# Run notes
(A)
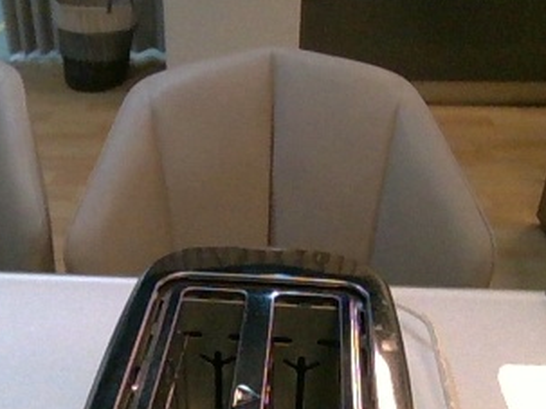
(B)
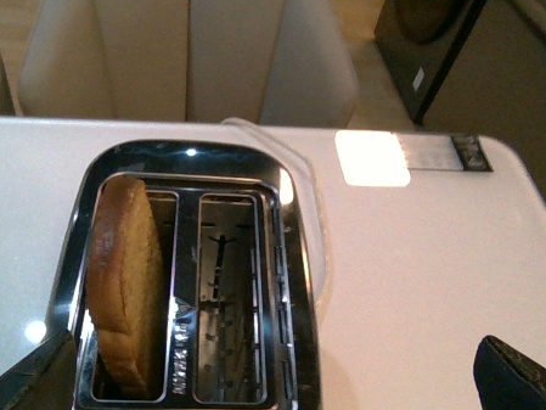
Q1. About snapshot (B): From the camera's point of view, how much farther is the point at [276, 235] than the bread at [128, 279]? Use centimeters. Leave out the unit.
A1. 7.3

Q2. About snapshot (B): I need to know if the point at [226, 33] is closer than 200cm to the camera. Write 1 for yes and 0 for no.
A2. 1

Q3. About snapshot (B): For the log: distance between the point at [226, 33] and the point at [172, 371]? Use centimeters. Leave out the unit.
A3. 64.0

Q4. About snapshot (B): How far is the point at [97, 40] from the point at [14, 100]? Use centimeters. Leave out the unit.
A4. 15.2

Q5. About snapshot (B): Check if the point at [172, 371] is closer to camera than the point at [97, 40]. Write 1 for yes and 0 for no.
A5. 1

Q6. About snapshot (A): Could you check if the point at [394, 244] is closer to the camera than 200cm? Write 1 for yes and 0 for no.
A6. 1

